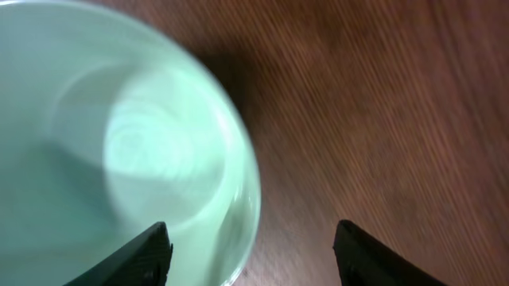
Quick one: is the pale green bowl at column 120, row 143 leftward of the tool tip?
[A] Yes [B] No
A
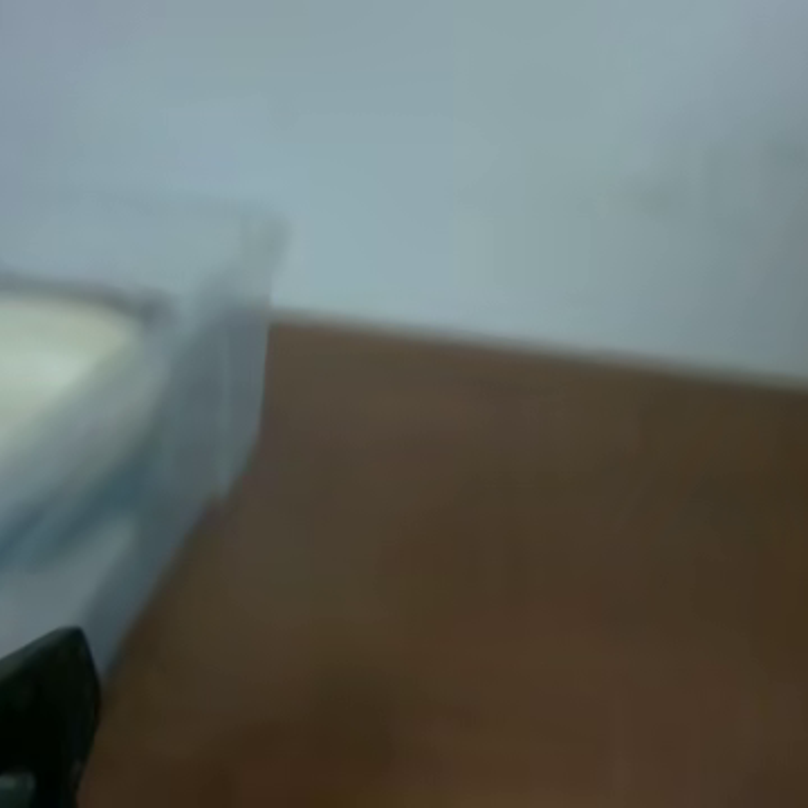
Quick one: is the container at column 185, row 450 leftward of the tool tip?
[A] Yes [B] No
A
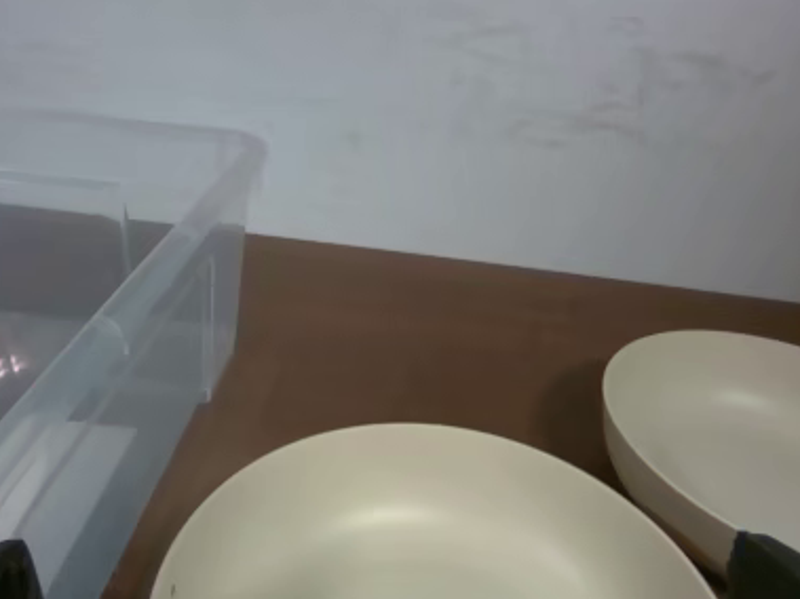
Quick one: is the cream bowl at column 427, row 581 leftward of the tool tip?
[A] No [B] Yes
A
